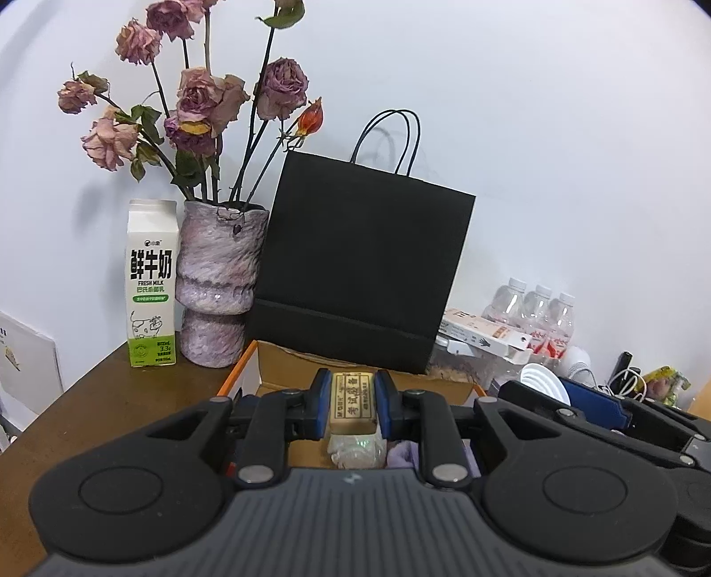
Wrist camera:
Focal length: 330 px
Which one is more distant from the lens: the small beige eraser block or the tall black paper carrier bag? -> the tall black paper carrier bag
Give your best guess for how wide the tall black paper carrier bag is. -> about 24.9 cm
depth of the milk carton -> about 36.4 cm
